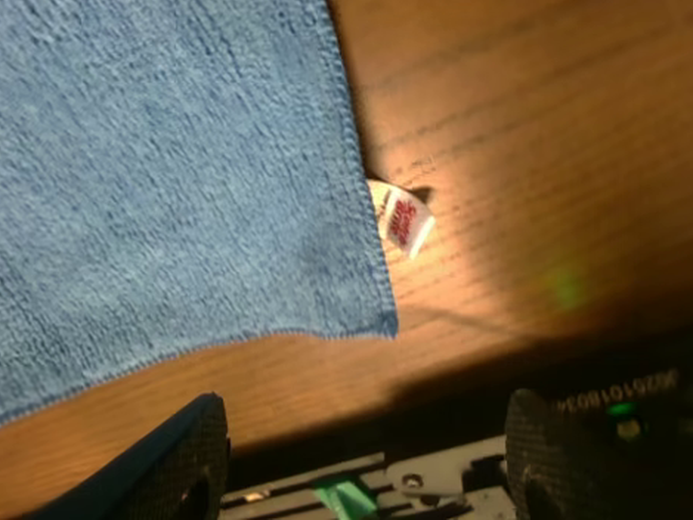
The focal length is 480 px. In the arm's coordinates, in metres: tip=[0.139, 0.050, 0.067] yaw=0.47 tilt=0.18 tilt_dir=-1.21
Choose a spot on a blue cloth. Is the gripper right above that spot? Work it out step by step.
Blue cloth: at (133, 222)
Going straight down, the gripper lands at: (366, 217)
Offset right in the picture ≈ -0.082 m
Offset up in the picture ≈ -0.004 m
Picture right, in the arm's axes = (cos(yaw), sin(yaw)) = (cos(0.47), sin(0.47)) = (0.892, 0.453)
Picture up, in the arm's axes = (-sin(yaw), cos(yaw)) = (-0.453, 0.892)
Move = offset right × picture right + offset up × picture up = -0.082 × (0.892, 0.453) + (-0.004) × (-0.453, 0.892) = (-0.071, -0.041) m
Target = tip + move = (0.139, 0.050) + (-0.071, -0.041) = (0.068, 0.009) m
Length of the move = √((-0.071)² + (-0.041)²) = 0.082 m
Lined up (within 0.02 m)? 0.082 ≥ 0.02, so no
